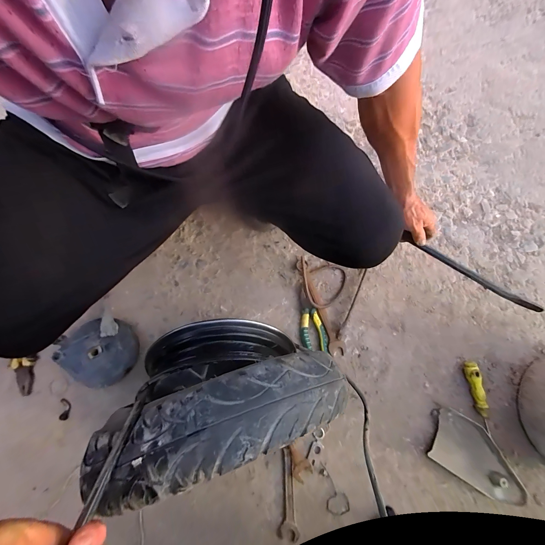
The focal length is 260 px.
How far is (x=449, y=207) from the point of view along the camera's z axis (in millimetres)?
733

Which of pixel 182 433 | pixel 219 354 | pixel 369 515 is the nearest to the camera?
pixel 182 433

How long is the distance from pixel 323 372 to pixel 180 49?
349 millimetres

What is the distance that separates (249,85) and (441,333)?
69.0 cm

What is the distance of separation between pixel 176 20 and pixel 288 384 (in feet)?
1.028

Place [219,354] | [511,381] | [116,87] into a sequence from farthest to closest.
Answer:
[511,381], [219,354], [116,87]

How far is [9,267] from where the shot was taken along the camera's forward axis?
404mm

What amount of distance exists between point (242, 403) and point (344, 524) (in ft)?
1.661

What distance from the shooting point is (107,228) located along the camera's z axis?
413mm

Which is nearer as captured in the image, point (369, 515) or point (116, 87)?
point (116, 87)

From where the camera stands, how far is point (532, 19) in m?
0.920

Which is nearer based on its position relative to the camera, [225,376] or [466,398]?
[225,376]

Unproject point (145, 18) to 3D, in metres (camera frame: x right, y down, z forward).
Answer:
(-0.072, -0.144, 0.147)

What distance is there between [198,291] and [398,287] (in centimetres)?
51.2

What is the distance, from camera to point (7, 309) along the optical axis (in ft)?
1.344

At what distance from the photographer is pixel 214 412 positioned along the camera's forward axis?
260 mm

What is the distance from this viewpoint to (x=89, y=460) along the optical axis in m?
0.294

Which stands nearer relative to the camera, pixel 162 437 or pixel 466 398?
pixel 162 437

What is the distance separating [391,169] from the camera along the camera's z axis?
1.596 ft

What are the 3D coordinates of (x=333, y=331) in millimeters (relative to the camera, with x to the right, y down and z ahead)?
(148, 143, 630)

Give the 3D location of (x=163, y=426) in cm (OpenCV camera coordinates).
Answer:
(-10.9, 15.4, 25.8)

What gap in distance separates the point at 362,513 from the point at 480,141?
1.022 m

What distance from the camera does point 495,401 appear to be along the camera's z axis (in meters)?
0.601
